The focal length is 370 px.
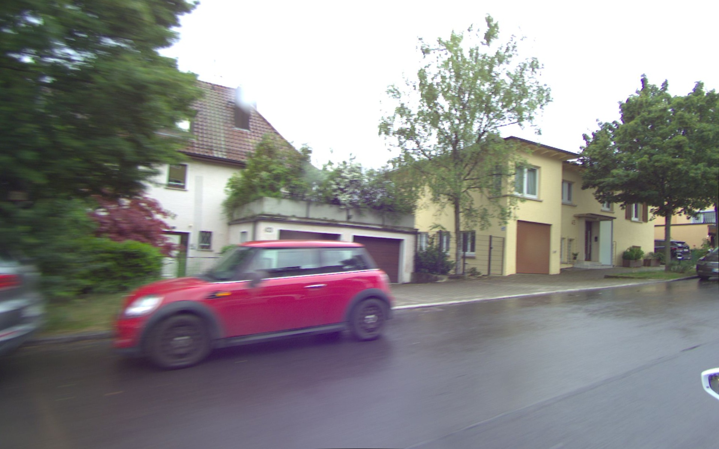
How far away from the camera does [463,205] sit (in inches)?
636

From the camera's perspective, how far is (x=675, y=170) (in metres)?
14.7

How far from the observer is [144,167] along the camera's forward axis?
6.52 meters

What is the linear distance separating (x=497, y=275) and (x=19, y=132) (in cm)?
1450

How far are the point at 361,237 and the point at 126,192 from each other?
9151mm

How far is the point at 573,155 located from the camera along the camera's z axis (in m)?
17.9

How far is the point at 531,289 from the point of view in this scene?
407 inches

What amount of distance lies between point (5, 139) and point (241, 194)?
37.4ft

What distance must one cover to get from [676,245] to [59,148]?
1234 inches

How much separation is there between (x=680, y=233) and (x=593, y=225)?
11914 mm

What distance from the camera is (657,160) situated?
14249mm

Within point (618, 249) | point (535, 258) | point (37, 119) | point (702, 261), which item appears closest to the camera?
point (37, 119)

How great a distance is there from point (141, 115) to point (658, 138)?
18.4 meters

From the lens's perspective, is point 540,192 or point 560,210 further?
point 560,210

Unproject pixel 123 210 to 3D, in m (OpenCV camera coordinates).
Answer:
(-7.03, -0.46, 10.86)

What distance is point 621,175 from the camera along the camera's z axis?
49.7ft

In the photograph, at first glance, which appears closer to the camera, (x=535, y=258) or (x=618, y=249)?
(x=535, y=258)

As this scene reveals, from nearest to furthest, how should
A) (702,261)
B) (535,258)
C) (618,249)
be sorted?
(702,261) → (535,258) → (618,249)

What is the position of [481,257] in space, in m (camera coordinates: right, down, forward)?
(5.60, 1.37, 17.29)

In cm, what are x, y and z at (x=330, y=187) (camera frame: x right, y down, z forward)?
(-118, -142, 1363)

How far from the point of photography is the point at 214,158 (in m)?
17.3

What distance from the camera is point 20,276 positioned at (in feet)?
12.0
